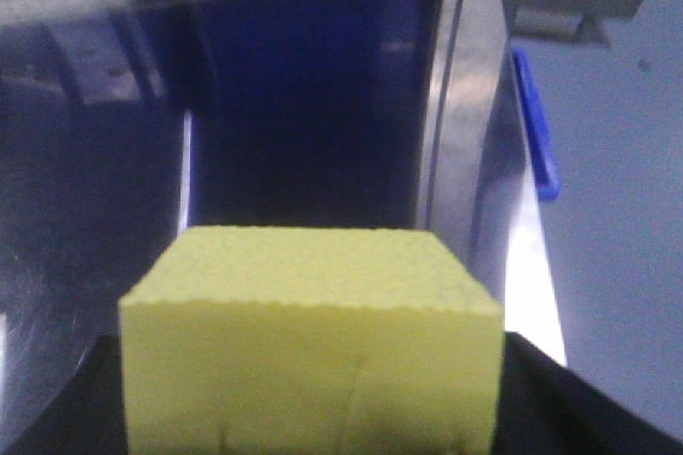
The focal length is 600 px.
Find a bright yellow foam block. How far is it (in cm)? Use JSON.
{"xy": [302, 361], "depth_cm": 7.6}
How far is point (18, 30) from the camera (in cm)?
46.1
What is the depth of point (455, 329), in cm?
7.5
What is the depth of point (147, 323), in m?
0.074
